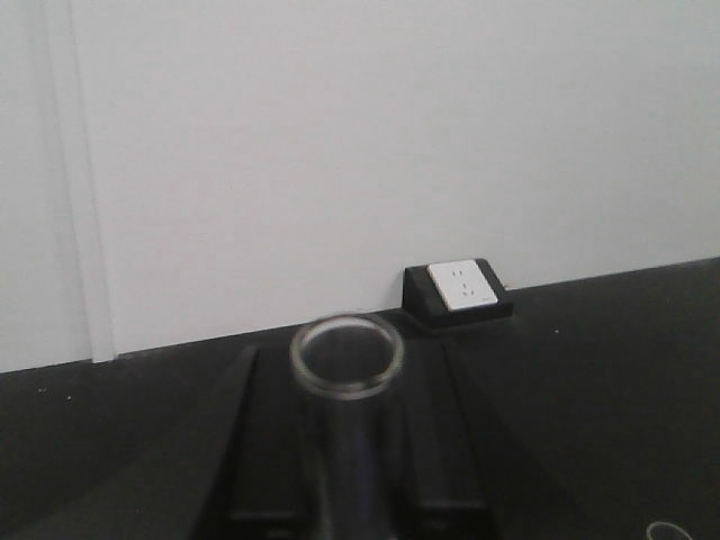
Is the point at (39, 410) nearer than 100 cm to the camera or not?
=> yep
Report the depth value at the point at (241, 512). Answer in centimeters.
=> 7.9 cm
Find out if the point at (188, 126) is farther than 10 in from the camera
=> yep
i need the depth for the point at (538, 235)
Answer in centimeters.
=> 94.9 cm
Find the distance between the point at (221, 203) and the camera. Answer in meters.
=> 0.717 m
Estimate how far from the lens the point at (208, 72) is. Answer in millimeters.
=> 667 mm
